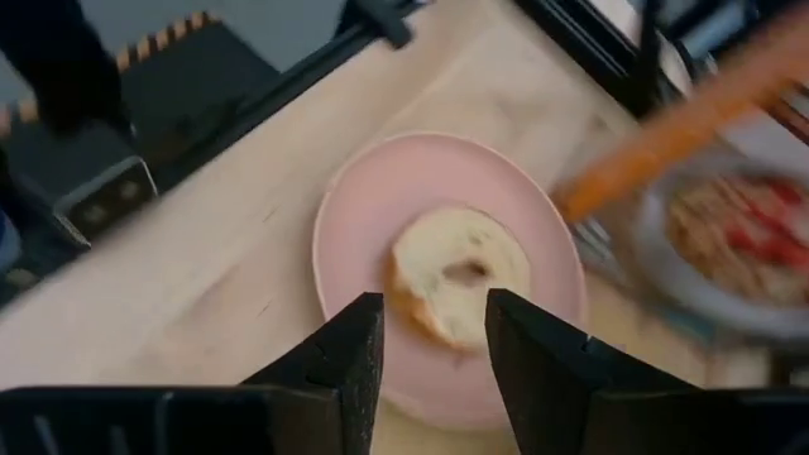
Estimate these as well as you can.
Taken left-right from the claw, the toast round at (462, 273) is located 1.1 inches right.
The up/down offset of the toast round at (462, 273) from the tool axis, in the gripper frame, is 2.3 inches down.
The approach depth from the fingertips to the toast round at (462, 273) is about 5.2 inches.
